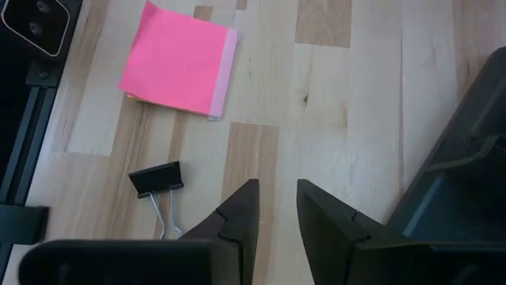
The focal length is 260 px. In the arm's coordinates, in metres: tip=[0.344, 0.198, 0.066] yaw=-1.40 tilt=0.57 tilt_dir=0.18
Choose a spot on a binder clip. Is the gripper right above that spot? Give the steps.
Binder clip: at (155, 180)
Spot straight below the gripper: (269, 192)
Offset right in the image ≈ -0.081 m
Offset up in the image ≈ 0.008 m
Image right, in the arm's axes = (cos(yaw), sin(yaw)) = (cos(-1.40), sin(-1.40)) = (0.170, -0.985)
Image up, in the arm's axes = (-sin(yaw), cos(yaw)) = (0.985, 0.170)
Move = offset right × image right + offset up × image up = -0.081 × (0.170, -0.985) + 0.008 × (0.985, 0.170) = (-0.006, 0.081) m
New position = tip + move = (0.344, 0.198) + (-0.006, 0.081) = (0.338, 0.279) m
Length of the move = √((-0.006)² + 0.081²) = 0.081 m
Lined up (within 0.02 m)? 0.081 ≥ 0.02, so no
